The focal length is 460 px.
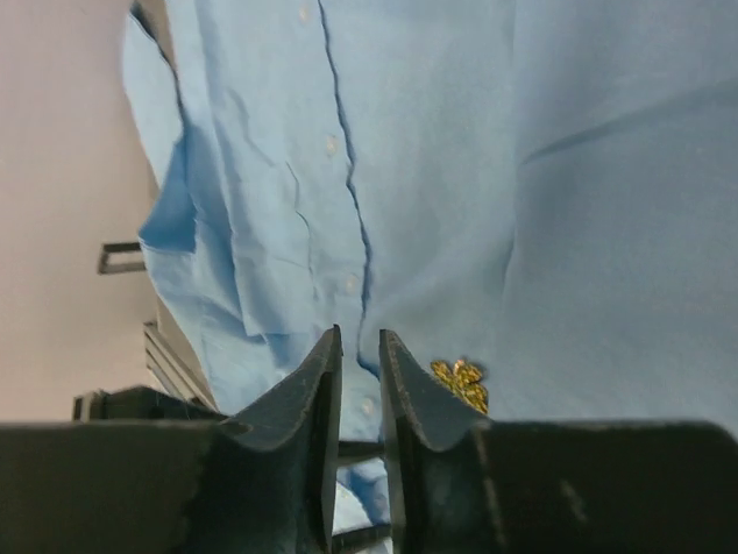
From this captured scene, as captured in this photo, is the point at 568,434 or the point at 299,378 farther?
the point at 299,378

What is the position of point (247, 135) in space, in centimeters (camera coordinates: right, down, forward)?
(-9.5, -11.0, 35.2)

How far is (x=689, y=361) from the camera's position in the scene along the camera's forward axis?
135 mm

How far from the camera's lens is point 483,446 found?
3.4 cm

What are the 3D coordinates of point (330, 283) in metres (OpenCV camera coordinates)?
(-0.025, 0.004, 0.296)

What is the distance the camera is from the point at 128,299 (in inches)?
26.99

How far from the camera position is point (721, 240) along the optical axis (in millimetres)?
121

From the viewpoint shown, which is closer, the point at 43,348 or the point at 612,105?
the point at 612,105

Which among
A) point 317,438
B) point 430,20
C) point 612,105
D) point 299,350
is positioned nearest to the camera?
point 317,438

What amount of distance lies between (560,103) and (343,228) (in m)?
0.147

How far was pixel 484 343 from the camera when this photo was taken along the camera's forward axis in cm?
20.9

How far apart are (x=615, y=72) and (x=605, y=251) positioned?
5.7 centimetres

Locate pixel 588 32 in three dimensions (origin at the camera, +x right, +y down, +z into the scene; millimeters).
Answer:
(71, -79, 146)

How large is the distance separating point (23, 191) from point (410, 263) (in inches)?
22.35

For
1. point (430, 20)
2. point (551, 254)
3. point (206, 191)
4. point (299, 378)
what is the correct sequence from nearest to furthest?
point (299, 378) < point (551, 254) < point (430, 20) < point (206, 191)

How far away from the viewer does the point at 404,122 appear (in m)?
0.229

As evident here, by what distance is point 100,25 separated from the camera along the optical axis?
1.839 feet

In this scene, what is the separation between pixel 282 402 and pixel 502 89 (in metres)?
0.157

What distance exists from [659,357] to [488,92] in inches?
4.74

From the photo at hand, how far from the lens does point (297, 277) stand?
326 mm

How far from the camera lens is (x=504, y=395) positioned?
0.208m

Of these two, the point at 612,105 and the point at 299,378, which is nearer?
the point at 299,378

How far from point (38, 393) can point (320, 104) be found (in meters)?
0.636
